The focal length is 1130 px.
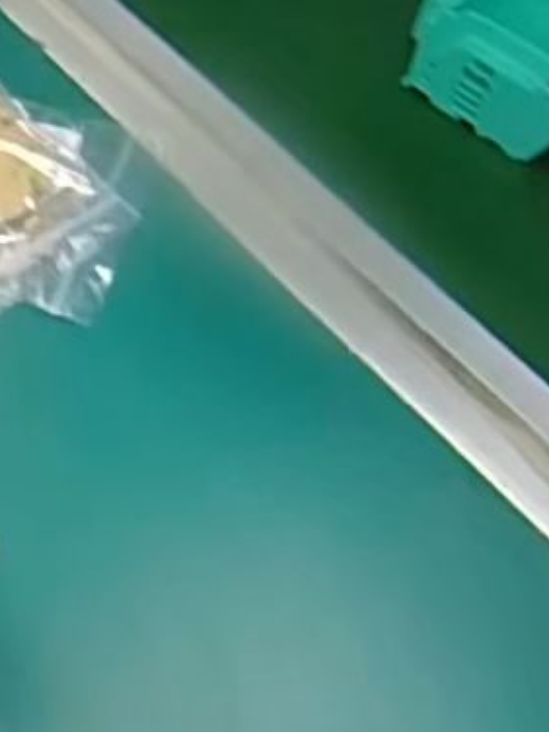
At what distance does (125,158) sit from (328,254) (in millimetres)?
79

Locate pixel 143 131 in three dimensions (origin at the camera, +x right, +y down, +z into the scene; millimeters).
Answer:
(-47, -84, 398)

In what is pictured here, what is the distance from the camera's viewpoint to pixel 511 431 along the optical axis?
0.354m

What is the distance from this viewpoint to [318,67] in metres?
0.450

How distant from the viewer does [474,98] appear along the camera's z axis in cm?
40.0

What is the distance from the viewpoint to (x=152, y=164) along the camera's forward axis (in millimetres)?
392

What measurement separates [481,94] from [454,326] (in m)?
0.086

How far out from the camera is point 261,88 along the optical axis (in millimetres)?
451

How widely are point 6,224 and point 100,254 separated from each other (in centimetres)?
3.1

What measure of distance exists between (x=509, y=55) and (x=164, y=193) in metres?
0.123

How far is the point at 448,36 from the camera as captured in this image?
396 mm

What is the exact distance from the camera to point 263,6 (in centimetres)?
46.0

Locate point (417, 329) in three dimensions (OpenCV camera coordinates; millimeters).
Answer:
(45, -12, 369)

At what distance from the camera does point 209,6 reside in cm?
46.2

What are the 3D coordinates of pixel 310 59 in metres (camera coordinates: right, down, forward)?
(0.014, -0.123, 0.452)

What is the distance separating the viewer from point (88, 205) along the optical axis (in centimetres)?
36.3

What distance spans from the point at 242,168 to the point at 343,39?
93 millimetres
